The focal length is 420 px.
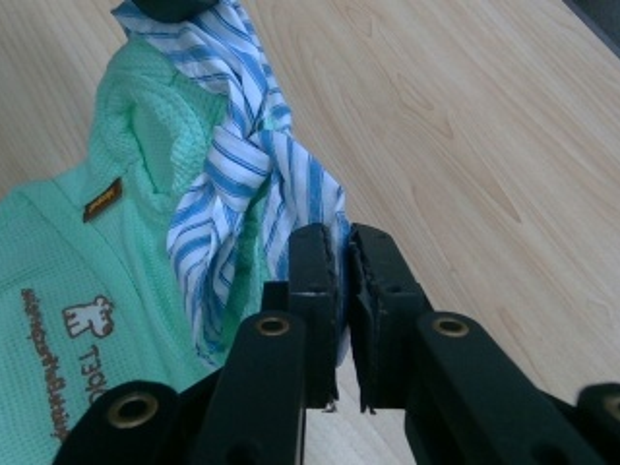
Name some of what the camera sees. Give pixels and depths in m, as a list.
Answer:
- knot (254,146): 0.107 m
- small brown tag (101,198): 0.227 m

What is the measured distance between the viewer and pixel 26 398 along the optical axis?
0.193m

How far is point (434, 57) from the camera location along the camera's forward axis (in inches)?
12.45

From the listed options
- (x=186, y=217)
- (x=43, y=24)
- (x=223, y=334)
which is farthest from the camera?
(x=43, y=24)

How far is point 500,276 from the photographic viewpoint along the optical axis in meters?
0.259

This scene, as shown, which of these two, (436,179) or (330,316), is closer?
(330,316)

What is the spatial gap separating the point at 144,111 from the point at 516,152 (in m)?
0.251

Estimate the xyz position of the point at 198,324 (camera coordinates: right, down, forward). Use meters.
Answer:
(-0.029, 0.024, 0.111)

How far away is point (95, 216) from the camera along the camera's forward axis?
0.225m

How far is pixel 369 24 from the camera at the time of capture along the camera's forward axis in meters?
0.317

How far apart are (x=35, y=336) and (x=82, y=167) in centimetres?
9.4

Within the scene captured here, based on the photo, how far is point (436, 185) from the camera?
0.902 ft

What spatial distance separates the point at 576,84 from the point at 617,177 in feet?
0.270

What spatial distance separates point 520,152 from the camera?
29.7cm

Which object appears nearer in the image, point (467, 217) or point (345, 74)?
point (467, 217)

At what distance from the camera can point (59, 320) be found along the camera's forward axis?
20.7 cm

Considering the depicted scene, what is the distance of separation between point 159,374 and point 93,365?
3.2cm

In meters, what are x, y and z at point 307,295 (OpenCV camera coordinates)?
(-0.001, 0.011, 0.074)
